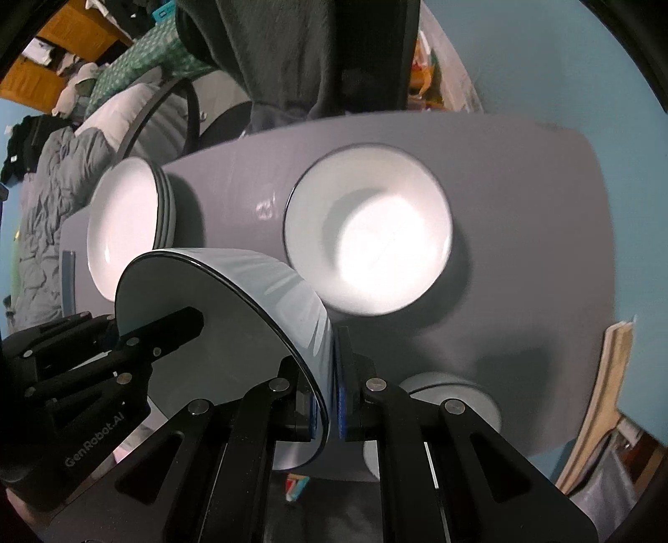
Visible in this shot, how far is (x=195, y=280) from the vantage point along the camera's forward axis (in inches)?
4.34

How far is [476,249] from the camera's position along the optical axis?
180 mm

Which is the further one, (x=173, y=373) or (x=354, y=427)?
(x=173, y=373)

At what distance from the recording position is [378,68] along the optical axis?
8.43 inches

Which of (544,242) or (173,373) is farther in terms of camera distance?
(544,242)

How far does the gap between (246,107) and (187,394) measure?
53.5 cm

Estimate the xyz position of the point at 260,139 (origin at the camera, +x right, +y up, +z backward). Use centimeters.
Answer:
(-6.1, 12.8, -22.1)

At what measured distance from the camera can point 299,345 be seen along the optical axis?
71 mm

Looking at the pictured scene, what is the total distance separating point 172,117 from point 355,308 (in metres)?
1.19

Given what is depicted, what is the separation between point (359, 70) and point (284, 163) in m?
0.17

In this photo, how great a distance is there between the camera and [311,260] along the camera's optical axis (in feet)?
0.56

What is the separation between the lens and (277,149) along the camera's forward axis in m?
0.22

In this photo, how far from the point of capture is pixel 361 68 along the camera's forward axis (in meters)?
0.24

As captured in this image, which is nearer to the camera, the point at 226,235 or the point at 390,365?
the point at 390,365

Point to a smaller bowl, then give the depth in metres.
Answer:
(451, 392), 0.134 metres

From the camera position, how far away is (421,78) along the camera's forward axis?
54.0 centimetres

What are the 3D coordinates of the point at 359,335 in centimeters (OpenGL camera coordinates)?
(2.8, -5.1, -20.1)

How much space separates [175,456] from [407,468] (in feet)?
0.18
